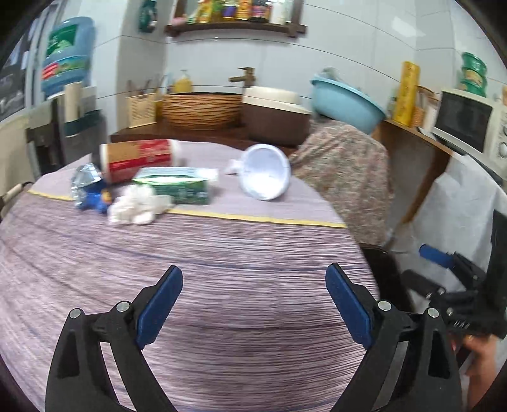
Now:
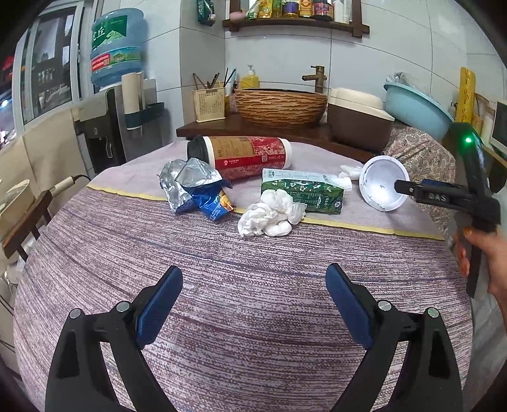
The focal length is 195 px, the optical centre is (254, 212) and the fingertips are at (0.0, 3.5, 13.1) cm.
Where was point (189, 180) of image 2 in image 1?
[82, 181]
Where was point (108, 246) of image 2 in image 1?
[34, 237]
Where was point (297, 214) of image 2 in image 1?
[155, 204]
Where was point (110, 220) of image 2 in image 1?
[38, 218]
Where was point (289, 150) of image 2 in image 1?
[177, 149]
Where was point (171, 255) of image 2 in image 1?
[69, 241]
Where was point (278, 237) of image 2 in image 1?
[143, 225]
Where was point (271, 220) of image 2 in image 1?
[135, 210]
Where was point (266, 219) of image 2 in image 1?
[128, 210]
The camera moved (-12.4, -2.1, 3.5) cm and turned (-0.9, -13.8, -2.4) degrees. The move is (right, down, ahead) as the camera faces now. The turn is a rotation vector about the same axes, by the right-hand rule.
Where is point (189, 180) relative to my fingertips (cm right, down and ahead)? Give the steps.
In image 1: (82, 181)
Lens distortion: too large to triangulate
Depth by eye ≈ 23.0 cm
Right of the camera ≈ -8.1 cm
Down from the camera ≈ -4.0 cm
From the fingertips = (right, down, depth) - fingertips = (-8.1, -4.0, 23.0) - (0.0, 3.5, 13.1) = (-8.1, -7.5, 9.9) cm
If I closed now, would that point be between the fingertips? no
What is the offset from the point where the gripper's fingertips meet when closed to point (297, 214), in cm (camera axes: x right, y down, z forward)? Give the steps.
In image 1: (155, 204)
Lens distortion: too large to triangulate
Depth by eye ≈ 23.5 cm
Right of the camera = (x - centre x) * depth / focal length = (297 - 254) * 23.5 / 195 = 5.2 cm
Down from the camera = (y - centre y) * depth / focal length = (214 - 212) * 23.5 / 195 = 0.2 cm
From the fingertips = (right, down, depth) - fingertips = (5.2, 0.2, 23.5) - (0.0, 3.5, 13.1) = (5.2, -3.3, 10.4) cm
If I closed now, would that point be between the fingertips? no
